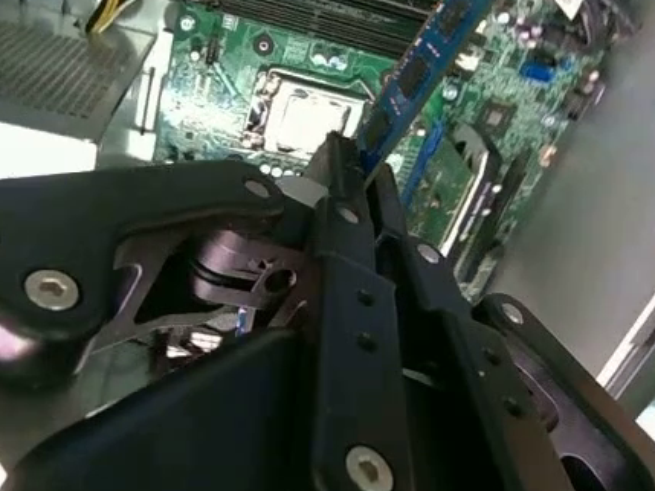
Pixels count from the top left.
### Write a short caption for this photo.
A black robotic gripper holds a blue memory stick inside an open computer case.

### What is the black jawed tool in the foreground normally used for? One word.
Gripping

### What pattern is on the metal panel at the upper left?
It has a grid of small perforations.

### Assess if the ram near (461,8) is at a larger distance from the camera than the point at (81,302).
yes

